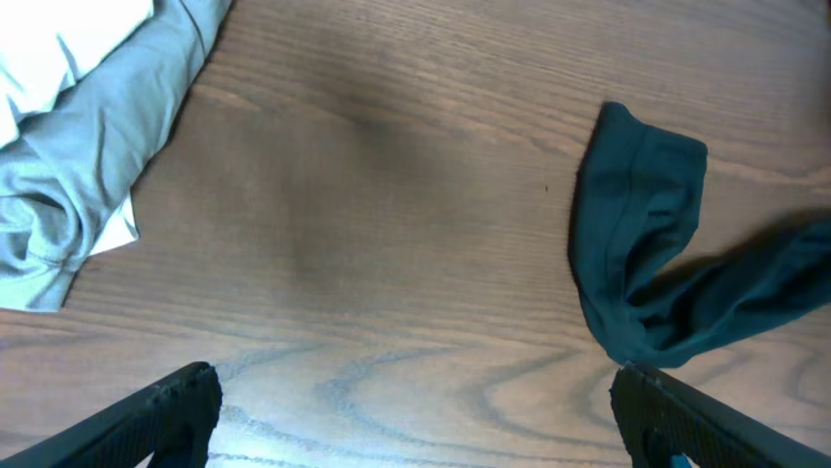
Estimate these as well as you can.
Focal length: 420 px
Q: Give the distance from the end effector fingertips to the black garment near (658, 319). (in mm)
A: 368 millimeters
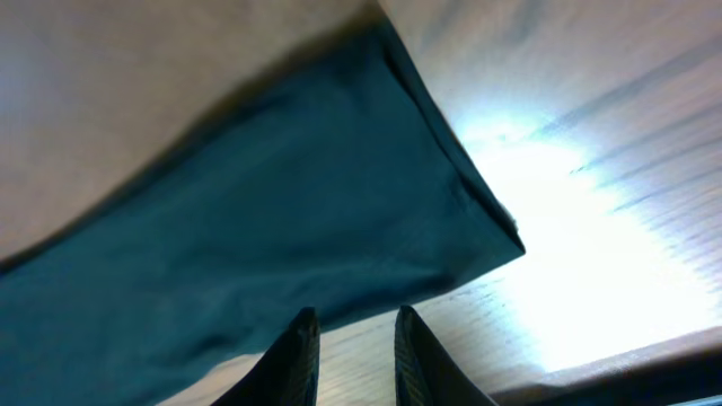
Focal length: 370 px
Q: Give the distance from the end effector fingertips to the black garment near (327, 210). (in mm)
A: 90 millimeters
